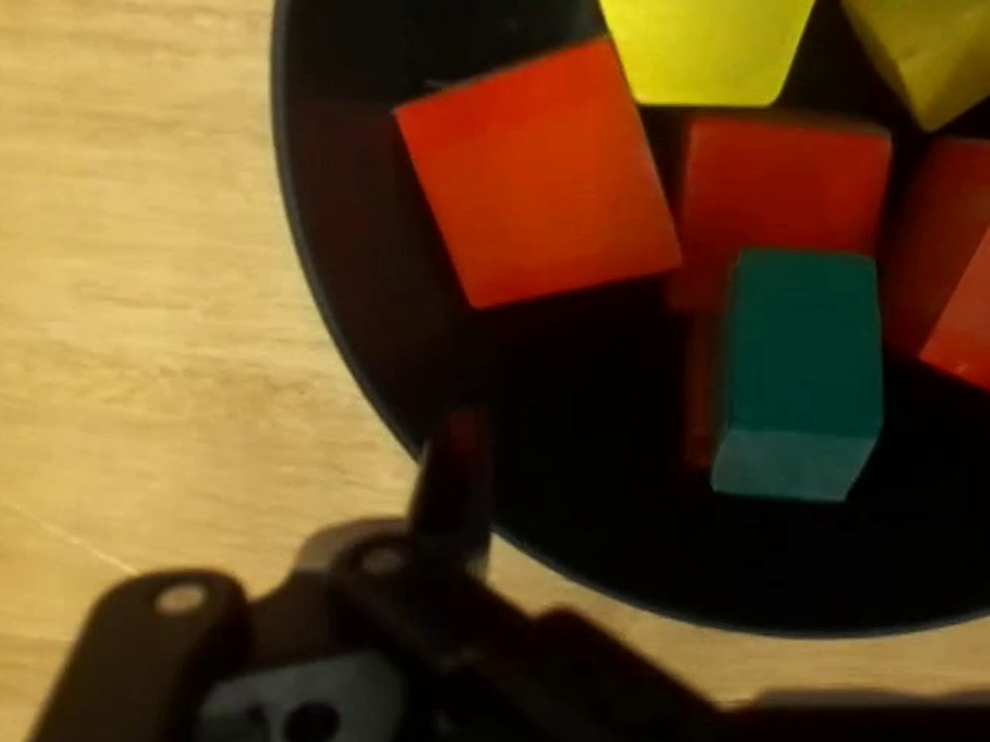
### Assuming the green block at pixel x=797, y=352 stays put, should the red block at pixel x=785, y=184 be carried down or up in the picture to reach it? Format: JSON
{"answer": "down"}

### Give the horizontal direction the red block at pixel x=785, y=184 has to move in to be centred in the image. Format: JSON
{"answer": "left"}

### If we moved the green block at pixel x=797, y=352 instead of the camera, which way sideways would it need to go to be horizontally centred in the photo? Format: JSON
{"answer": "left"}

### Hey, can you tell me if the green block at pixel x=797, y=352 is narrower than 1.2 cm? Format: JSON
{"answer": false}

